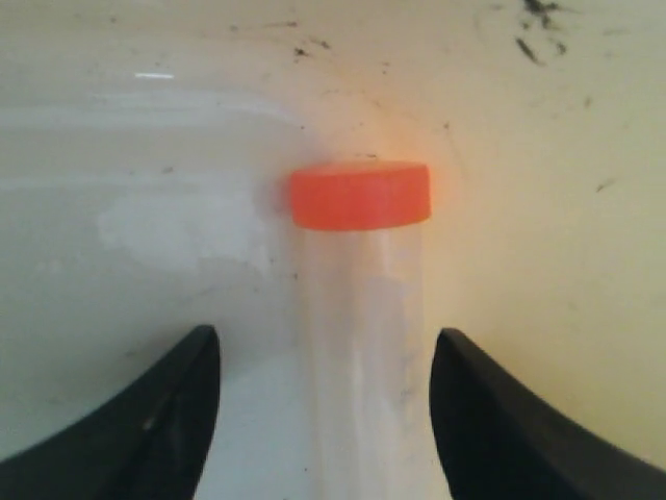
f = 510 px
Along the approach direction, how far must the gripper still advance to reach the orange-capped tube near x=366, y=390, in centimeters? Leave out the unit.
1.4
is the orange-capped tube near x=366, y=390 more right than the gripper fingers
yes
